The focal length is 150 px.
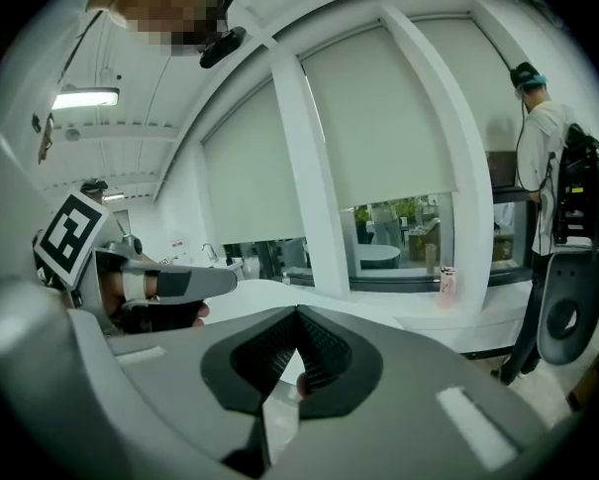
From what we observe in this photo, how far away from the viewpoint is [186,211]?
2.253m

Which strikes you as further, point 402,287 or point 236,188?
point 236,188

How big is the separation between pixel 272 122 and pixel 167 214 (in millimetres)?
3894

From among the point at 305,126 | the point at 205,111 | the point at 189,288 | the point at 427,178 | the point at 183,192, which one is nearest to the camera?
the point at 189,288

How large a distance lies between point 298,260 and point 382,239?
2.991ft

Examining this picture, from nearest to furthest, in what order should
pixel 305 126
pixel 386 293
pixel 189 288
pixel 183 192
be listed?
pixel 189 288 → pixel 305 126 → pixel 386 293 → pixel 183 192

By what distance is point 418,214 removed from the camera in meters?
0.946

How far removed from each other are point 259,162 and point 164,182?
3.648 m

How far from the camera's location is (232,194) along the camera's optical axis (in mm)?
1683

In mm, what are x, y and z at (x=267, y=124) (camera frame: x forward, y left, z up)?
(1181, 300, 1092)

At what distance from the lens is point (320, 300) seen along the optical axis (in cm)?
103.8

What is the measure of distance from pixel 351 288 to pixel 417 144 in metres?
1.189

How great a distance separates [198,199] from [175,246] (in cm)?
129.9

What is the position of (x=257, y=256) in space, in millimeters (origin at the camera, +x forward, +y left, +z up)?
(1735, 493, -196)

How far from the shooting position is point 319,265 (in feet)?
3.513

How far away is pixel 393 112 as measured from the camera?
673mm

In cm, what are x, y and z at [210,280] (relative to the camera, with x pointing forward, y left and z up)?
(12.9, 8.5, -3.9)

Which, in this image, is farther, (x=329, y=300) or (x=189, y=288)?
(x=329, y=300)

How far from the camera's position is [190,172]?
6.229 feet

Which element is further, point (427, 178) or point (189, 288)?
point (427, 178)

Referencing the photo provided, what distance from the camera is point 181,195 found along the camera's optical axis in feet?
7.513

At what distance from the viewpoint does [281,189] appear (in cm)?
126.5

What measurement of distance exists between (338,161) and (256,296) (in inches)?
50.19
